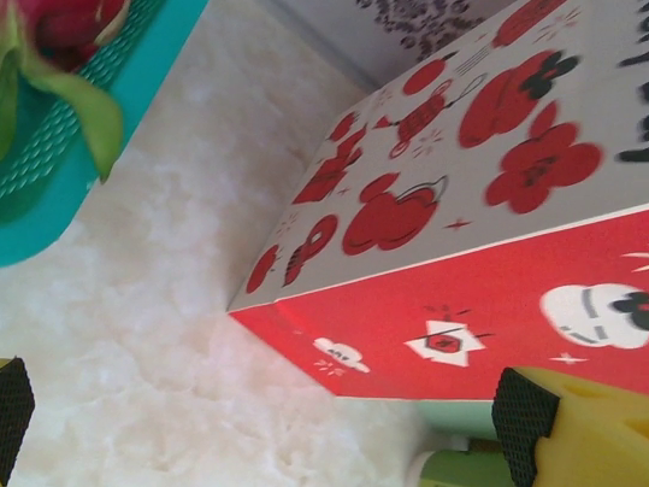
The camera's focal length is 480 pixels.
Input: Hooking the bag at x=484, y=222 and towing it rightward across the picture would take it which way, toward the centre or away from the centre?
Output: away from the centre
Input: Is a small rightward camera yaw a good way to centre the bag at x=484, y=222?
Output: yes
